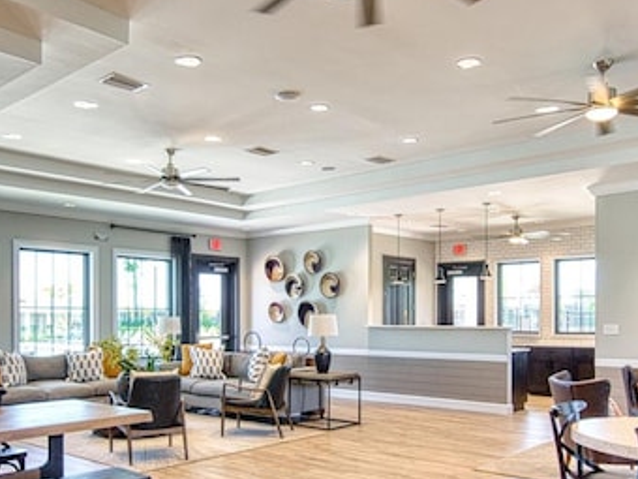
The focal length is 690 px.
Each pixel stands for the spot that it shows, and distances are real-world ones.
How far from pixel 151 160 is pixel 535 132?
165 inches

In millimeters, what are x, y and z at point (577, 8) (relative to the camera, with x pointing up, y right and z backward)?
(1326, 1479, -4094)

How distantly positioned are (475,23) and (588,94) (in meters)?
1.60

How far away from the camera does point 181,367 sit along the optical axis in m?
9.24

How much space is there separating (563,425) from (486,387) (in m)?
5.45

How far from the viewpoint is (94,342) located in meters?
9.45

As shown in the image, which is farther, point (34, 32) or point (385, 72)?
point (385, 72)

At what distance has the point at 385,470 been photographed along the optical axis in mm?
5790

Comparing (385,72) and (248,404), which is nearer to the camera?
(385,72)

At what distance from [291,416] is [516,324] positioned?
19.3ft

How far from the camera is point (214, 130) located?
262 inches

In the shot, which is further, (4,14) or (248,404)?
(248,404)

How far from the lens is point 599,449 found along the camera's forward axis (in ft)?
10.7

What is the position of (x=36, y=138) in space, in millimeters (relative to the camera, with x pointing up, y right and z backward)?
(1020, -2850, -6812)

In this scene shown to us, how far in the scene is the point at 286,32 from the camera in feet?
14.2

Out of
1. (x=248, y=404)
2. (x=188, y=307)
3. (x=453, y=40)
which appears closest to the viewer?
(x=453, y=40)

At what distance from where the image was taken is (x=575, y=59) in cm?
491

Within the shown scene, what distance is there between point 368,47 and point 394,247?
7.36m

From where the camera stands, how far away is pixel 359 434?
7.50 m

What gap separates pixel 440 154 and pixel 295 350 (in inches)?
183

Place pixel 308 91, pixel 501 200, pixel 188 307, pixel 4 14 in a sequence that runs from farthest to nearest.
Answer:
1. pixel 188 307
2. pixel 501 200
3. pixel 308 91
4. pixel 4 14

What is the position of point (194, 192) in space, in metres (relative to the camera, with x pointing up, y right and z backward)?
(0.66, -1.79, -9.74)

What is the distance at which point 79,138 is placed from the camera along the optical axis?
6.83 meters
